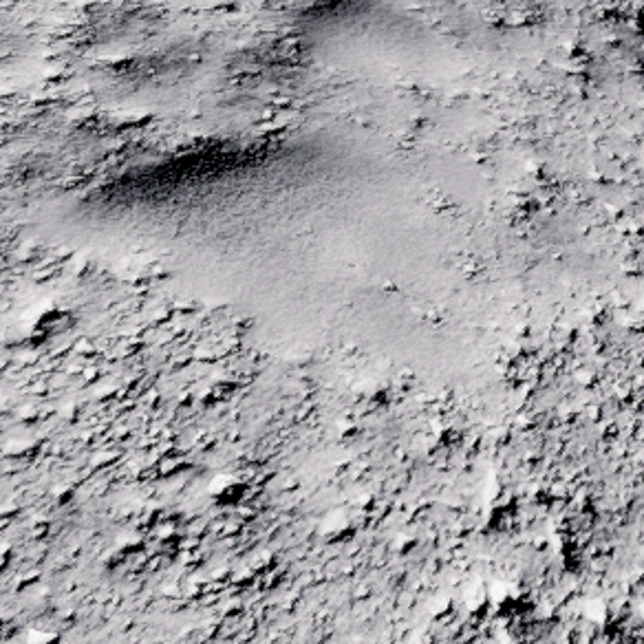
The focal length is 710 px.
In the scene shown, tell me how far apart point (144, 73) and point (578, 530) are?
2630mm

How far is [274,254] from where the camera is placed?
108 inches

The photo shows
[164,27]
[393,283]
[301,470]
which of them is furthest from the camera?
[164,27]

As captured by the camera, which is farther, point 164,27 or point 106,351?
point 164,27

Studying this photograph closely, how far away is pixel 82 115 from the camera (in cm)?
297

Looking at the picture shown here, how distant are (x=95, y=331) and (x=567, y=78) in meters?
3.12

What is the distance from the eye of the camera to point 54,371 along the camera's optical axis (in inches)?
87.7

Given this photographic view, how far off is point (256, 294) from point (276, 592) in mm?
1060

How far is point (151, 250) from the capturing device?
261cm

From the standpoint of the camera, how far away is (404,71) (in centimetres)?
373

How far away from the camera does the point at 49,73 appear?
3090 millimetres

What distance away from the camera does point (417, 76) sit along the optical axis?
3.73 metres

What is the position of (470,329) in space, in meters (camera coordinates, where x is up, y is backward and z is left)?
(-0.02, -2.75, -0.57)

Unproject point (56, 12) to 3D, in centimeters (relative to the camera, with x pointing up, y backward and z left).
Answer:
(153, -338, 131)

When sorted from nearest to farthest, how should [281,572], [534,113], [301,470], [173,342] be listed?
[281,572], [301,470], [173,342], [534,113]

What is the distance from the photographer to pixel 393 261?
9.41 ft

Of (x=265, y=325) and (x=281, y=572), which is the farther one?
(x=265, y=325)

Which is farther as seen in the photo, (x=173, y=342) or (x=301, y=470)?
(x=173, y=342)

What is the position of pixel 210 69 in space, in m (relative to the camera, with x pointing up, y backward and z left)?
(1.22, -3.36, 0.55)

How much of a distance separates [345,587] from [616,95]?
131 inches

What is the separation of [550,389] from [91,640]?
5.79 ft

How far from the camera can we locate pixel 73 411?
2.16m

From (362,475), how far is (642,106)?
3.02 metres
